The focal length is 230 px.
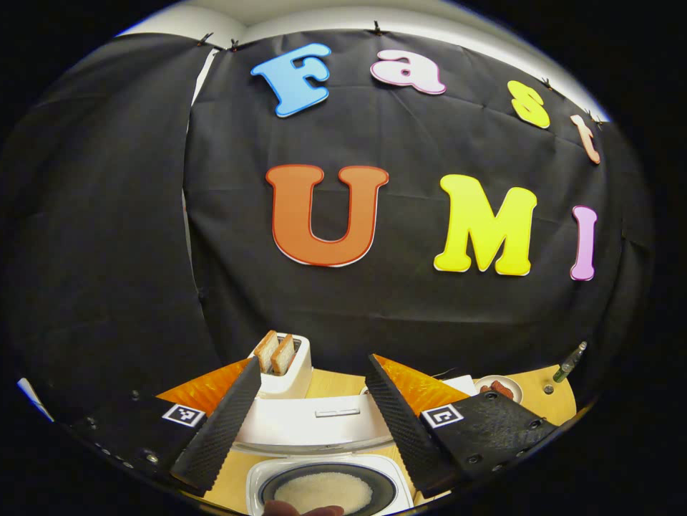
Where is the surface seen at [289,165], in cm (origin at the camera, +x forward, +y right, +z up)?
(56.2, -14.2, 28.7)

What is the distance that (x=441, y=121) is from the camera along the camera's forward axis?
492 millimetres

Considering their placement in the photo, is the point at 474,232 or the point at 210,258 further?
the point at 210,258

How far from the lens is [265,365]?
0.38 meters

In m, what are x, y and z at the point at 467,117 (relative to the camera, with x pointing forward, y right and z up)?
(0.471, 0.377, 0.463)

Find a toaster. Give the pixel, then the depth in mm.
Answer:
(282, 367), 389 mm

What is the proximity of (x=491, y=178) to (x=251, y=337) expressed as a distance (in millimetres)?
958

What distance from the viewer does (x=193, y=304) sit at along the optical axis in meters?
0.59

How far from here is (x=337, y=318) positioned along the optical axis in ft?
2.09

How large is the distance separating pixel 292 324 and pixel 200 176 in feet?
1.95

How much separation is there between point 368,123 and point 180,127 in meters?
0.56

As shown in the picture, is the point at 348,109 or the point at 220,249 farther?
the point at 220,249

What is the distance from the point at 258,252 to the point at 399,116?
598 mm

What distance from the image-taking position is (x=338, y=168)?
0.56 meters

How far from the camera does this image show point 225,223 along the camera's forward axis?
0.60 m

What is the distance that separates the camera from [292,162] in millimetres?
560

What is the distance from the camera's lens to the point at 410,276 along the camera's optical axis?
23.76 inches
